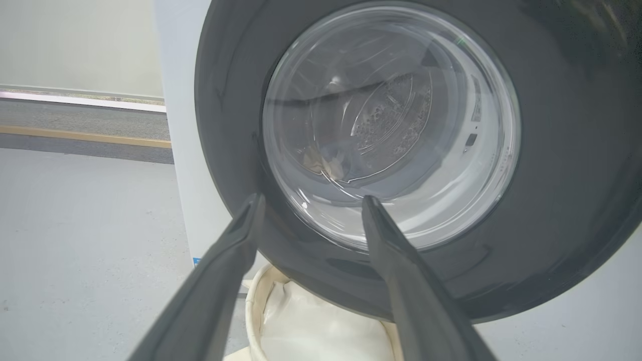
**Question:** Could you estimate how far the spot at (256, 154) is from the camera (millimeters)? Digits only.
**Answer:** 397

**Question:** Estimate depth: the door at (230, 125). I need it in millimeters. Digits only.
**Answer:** 359

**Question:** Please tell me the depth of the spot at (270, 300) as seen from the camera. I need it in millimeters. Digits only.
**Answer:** 511

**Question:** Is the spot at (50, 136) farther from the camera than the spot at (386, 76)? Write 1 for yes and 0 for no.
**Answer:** 1

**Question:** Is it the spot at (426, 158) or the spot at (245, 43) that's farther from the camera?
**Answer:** spot at (426, 158)

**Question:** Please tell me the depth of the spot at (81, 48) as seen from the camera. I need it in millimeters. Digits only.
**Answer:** 1184

